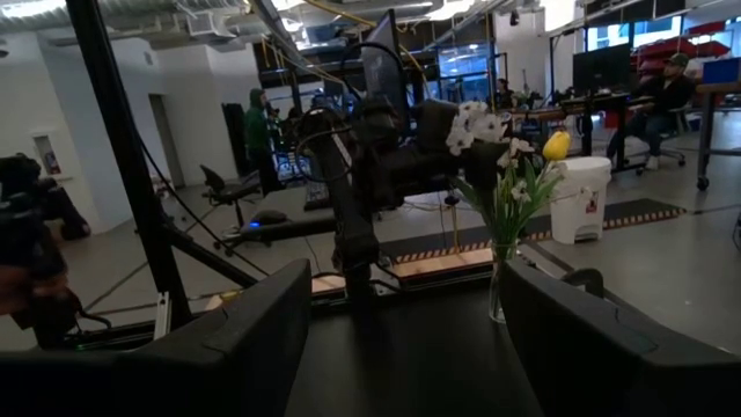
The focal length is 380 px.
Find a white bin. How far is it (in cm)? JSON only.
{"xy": [580, 192], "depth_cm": 275.2}
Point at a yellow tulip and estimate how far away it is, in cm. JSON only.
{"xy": [559, 143], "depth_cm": 59.4}
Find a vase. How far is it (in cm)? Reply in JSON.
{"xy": [503, 250], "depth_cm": 63.7}
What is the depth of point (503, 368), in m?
0.55
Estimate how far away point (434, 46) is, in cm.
542.6
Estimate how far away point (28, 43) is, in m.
4.44
